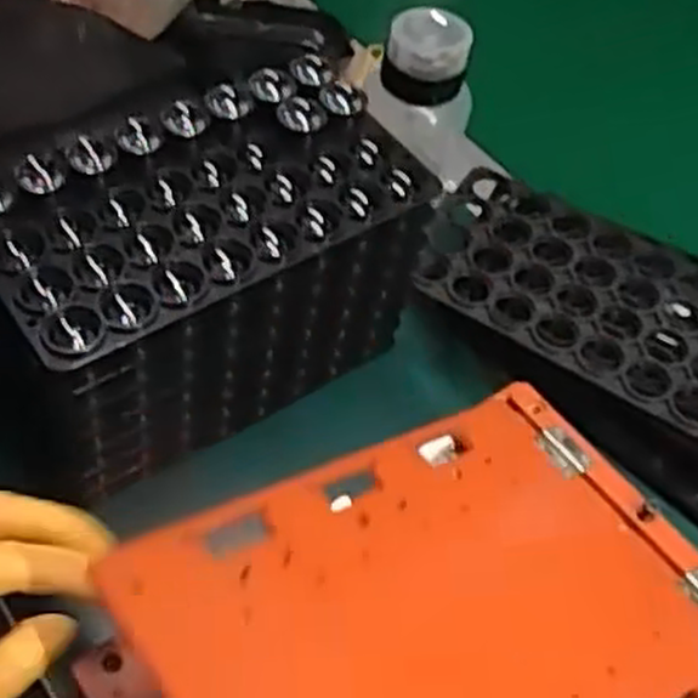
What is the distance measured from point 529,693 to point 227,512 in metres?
0.124

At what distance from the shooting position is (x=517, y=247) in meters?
0.521

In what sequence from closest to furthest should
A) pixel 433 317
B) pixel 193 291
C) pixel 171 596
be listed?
pixel 171 596, pixel 193 291, pixel 433 317

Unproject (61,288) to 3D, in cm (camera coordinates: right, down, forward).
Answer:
(-11.5, -2.4, 37.8)

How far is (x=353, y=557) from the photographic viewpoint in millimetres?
363

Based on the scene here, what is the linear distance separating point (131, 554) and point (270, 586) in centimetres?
5.0

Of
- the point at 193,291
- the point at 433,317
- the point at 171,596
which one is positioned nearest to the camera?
the point at 171,596

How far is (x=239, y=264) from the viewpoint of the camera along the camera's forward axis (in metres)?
0.400

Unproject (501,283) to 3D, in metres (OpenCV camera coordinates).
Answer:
(0.077, -0.034, 0.506)

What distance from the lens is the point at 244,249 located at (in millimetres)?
405

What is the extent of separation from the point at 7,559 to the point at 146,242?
0.137 meters

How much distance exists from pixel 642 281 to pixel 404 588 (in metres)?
0.233

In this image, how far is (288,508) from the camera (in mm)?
364

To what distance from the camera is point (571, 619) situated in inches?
15.32

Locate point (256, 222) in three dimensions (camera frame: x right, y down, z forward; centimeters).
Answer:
(-4.0, -5.4, 41.3)

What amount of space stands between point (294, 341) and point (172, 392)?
69mm

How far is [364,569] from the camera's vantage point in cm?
36.1

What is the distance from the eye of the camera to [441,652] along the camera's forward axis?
35.1cm

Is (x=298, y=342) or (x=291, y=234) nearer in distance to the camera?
(x=291, y=234)

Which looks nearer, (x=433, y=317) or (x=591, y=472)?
(x=591, y=472)

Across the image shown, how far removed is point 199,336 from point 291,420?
15.0cm

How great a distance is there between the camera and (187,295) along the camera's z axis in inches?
15.07
